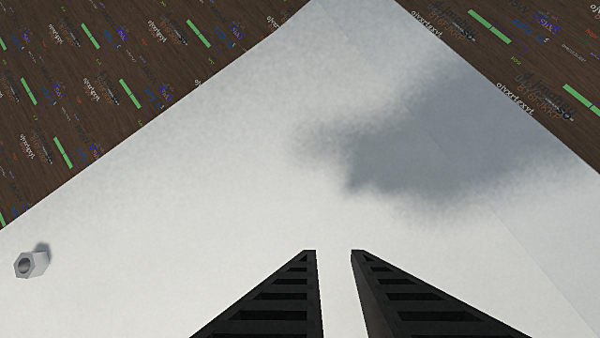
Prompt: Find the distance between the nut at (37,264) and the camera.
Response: Around 0.162 m

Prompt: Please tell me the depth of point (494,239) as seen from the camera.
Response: Around 0.127 m

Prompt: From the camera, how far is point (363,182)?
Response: Around 0.143 m

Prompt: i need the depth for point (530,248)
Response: Around 0.125 m

